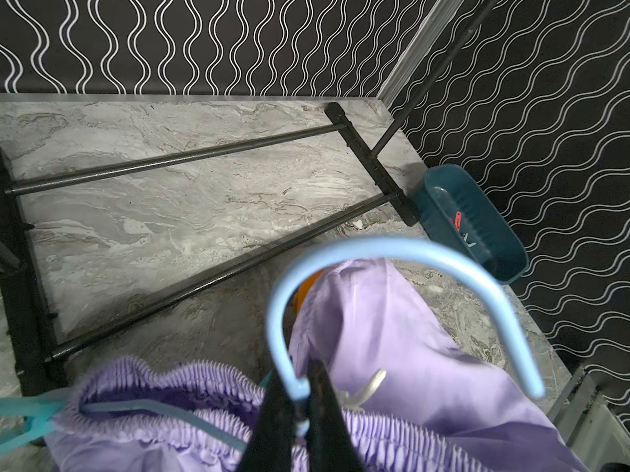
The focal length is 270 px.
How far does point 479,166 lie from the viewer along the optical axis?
2.142ft

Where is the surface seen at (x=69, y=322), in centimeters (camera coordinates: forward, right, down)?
(28.1, -25.9, 8.5)

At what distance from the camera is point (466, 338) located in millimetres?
497

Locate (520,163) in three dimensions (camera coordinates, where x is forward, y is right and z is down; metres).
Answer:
(0.585, 0.427, -0.143)

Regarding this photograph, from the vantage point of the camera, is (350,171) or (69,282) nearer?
(69,282)

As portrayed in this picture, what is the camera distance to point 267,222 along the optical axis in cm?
43.4

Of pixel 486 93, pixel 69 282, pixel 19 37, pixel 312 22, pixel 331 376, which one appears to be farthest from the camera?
pixel 486 93

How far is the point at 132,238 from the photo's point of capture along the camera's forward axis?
34.0 cm

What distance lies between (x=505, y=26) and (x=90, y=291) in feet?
2.703

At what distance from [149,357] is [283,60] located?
1.802 feet

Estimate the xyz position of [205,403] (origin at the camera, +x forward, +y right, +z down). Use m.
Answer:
(0.167, -0.067, 0.094)

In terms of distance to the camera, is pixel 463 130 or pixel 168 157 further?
pixel 463 130

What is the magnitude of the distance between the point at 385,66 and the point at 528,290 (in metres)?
0.612

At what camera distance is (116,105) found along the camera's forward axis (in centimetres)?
41.2

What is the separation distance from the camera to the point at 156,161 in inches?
15.40

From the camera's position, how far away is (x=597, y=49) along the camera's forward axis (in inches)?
18.03

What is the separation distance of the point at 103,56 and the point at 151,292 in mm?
359

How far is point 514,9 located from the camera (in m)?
0.533

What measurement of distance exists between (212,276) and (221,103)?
1.097ft

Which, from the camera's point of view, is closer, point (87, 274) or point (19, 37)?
point (87, 274)

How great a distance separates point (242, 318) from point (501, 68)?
682mm

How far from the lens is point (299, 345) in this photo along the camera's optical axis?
29.1cm

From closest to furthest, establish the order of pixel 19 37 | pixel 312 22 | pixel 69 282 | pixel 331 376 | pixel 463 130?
pixel 331 376
pixel 69 282
pixel 19 37
pixel 312 22
pixel 463 130
